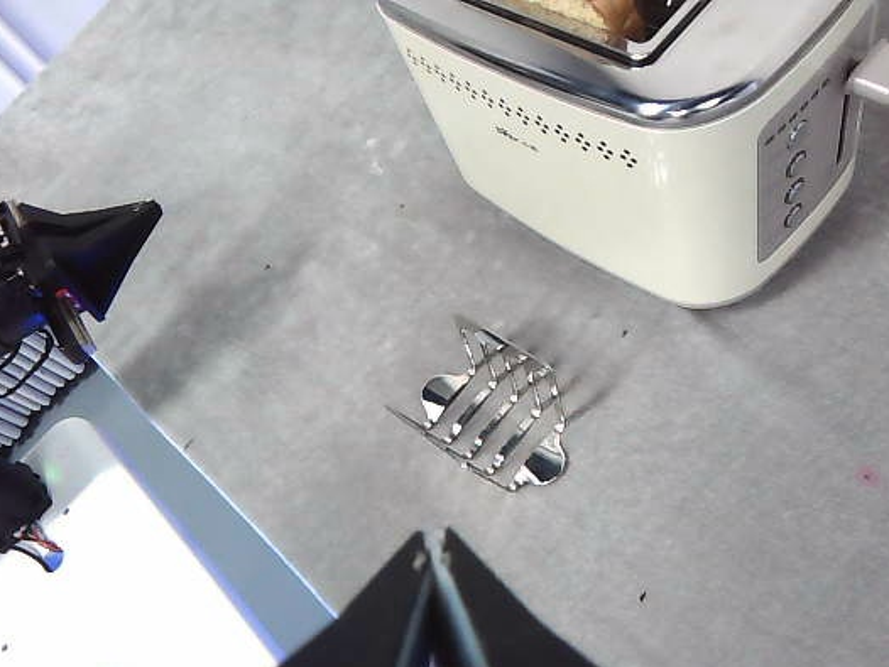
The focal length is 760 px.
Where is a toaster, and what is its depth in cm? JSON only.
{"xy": [641, 152], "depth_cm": 34.5}
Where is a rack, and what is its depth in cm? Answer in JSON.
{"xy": [497, 414], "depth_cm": 49.0}
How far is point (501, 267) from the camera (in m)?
0.537
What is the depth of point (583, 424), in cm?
46.7
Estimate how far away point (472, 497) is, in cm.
47.4
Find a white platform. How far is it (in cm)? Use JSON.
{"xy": [44, 581], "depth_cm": 56.4}
